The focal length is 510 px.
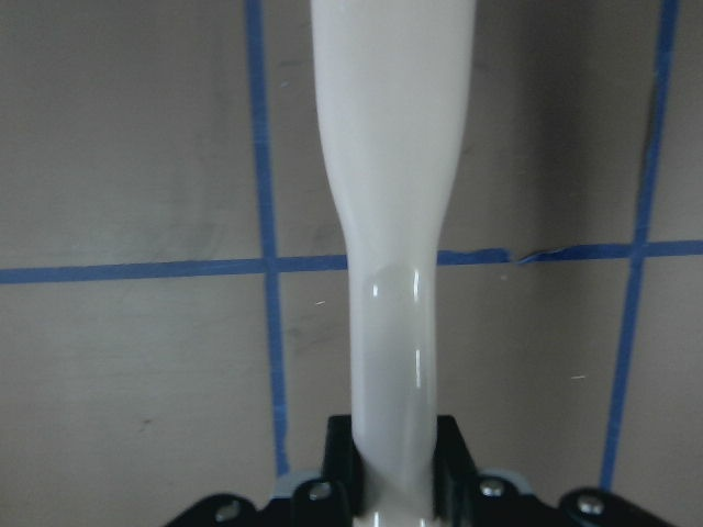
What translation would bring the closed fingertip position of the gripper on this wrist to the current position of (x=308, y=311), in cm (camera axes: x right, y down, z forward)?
(-4.4, -2.6, 17.6)

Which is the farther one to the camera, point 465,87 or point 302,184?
point 302,184

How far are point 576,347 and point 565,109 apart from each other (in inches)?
6.25

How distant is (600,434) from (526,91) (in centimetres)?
24.8

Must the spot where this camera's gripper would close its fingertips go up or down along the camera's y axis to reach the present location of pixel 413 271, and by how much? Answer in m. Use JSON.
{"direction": "up", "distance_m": 0.057}

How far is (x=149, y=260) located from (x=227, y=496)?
246 millimetres

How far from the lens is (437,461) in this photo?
0.137 metres

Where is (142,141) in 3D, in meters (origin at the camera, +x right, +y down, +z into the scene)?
(-0.129, -0.071, 0.303)

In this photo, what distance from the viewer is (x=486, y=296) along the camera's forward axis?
0.336m

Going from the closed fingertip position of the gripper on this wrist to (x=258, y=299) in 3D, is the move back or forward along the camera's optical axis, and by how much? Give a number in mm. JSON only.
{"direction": "forward", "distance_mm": 173}

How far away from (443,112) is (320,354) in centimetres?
24.8

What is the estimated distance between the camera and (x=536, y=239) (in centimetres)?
32.6

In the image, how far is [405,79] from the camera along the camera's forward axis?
0.388ft

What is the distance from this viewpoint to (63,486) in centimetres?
36.9

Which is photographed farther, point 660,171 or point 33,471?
point 33,471

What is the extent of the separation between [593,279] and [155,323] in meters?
0.290

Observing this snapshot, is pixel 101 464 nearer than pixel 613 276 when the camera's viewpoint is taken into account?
No

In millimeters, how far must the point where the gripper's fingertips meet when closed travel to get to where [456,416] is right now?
215

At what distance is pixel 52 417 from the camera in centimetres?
35.4

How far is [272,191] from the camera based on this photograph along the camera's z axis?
0.313 m

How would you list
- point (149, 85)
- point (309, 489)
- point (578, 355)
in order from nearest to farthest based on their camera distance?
point (309, 489) < point (149, 85) < point (578, 355)

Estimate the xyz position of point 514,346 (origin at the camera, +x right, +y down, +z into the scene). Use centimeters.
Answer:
(10.7, 5.9, 34.6)

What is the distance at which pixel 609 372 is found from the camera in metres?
0.353

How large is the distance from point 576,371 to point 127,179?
1.054ft

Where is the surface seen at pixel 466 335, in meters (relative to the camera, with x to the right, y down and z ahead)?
(0.073, 0.051, 0.343)

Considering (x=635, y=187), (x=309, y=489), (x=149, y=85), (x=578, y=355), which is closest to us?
(x=309, y=489)

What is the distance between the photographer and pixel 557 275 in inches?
13.09
